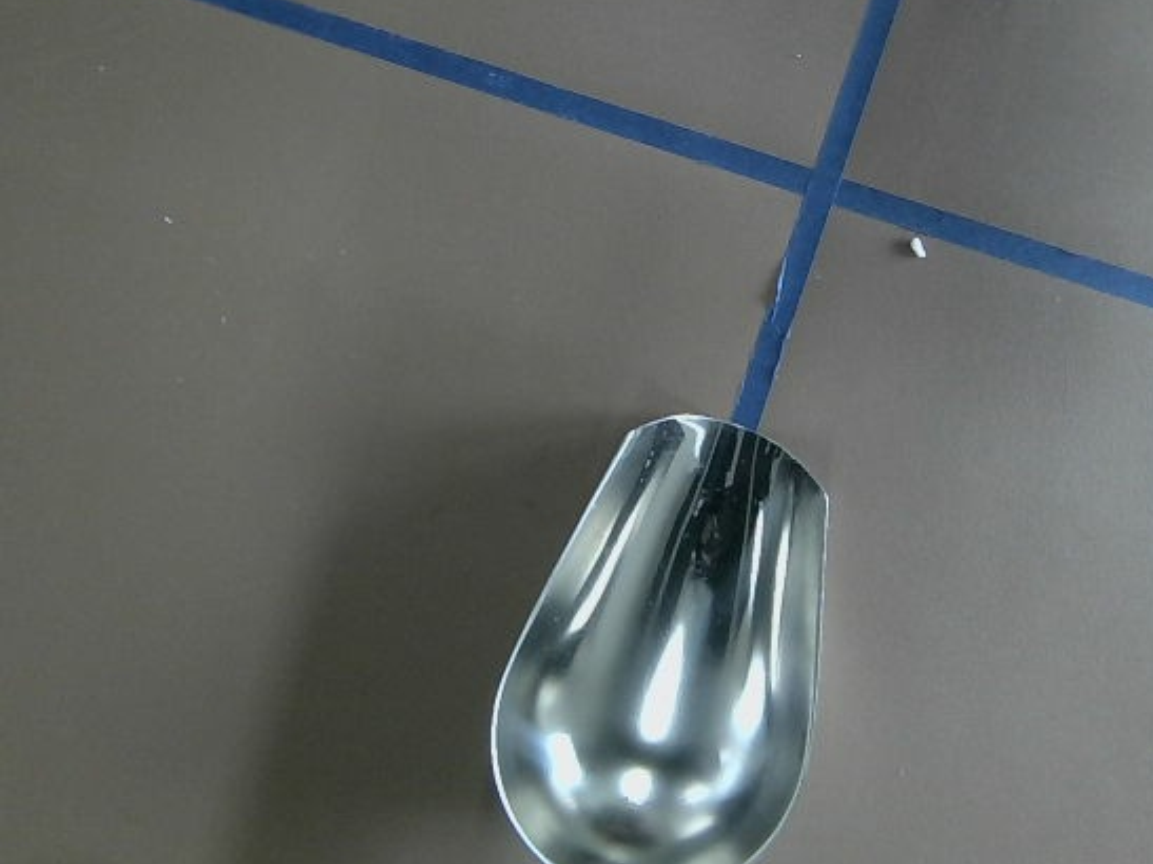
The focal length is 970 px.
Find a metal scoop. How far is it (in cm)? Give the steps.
Position in the image: (654, 713)
Opposite edges: (520, 638), (816, 663)
Apparent size = sqrt((816 - 520)**2 + (663 - 638)**2) = 297 px
Actual size ~ 9.7 cm
Distance = focal length * actual size / apparent size = 970 * 9.7 / 297 = 31.7 cm
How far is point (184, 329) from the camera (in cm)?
34.4
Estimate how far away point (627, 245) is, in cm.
34.4
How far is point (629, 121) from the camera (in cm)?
34.5
